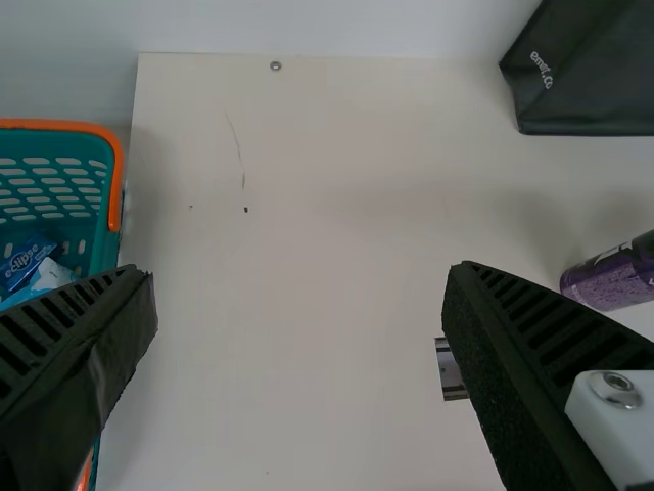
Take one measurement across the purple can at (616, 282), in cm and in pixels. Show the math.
True size ~ 5.3 cm
Endpoints: (603, 253), (627, 305)
Apparent size = sqrt((627 - 603)**2 + (305 - 253)**2) = 57 px
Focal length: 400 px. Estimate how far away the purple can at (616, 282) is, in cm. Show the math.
Depth = focal length * true size / apparent size = 400 * 5.3 / 57 = 37.2 cm
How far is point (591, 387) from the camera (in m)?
0.06
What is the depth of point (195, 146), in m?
0.46
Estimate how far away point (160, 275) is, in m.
0.40
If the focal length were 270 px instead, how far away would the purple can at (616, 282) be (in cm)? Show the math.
Depth = focal length * true size / apparent size = 270 * 5.3 / 57 = 25.1 cm
